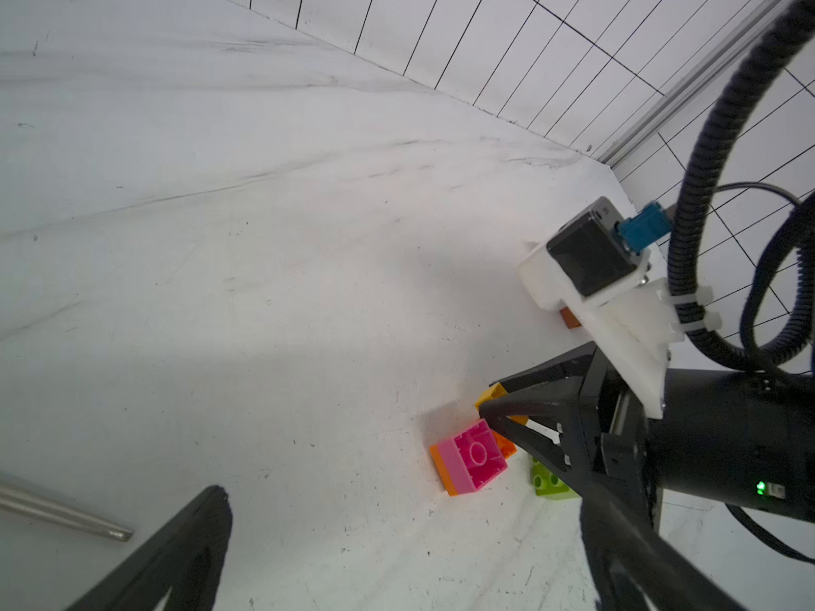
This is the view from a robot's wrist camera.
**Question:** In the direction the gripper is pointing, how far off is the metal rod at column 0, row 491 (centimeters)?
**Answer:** 2.6 cm

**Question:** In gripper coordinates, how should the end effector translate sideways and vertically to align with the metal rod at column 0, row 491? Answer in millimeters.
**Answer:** left 156 mm, then down 31 mm

